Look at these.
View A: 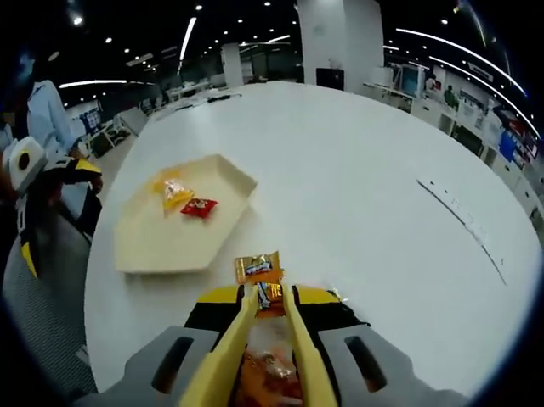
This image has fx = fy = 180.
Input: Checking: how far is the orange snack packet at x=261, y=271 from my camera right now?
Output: Approximately 16.0 cm.
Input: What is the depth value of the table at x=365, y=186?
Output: Approximately 23.9 cm.
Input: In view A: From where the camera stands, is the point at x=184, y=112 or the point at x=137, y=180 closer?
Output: The point at x=137, y=180.
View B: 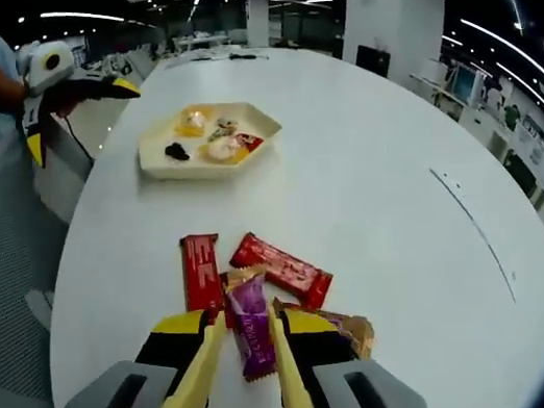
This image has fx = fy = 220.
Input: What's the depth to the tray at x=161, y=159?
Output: Approximately 28.4 cm.
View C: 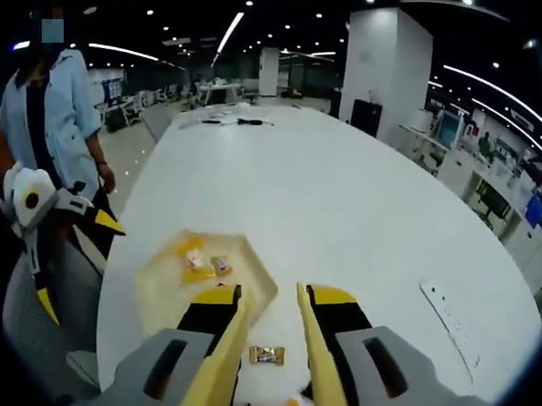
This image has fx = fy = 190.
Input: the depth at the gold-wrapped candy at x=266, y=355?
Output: Approximately 18.6 cm.
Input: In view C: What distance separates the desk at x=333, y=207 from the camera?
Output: Approximately 44.5 cm.
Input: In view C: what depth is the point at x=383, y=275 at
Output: Approximately 29.1 cm.
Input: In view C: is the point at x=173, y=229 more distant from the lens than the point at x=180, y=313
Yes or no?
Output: Yes.
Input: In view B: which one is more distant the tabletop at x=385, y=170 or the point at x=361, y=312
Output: The tabletop at x=385, y=170.
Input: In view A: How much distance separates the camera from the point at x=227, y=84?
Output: Approximately 445.4 cm.
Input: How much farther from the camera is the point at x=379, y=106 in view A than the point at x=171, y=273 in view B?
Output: 44.4 cm.
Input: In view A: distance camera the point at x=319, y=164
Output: Approximately 28.7 cm.
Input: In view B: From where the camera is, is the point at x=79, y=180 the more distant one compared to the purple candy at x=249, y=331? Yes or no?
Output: Yes.
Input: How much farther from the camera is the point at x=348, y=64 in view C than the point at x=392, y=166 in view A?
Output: 203.9 cm.
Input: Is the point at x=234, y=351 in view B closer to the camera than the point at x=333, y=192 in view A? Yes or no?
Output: Yes.
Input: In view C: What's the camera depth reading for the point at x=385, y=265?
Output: Approximately 30.9 cm.
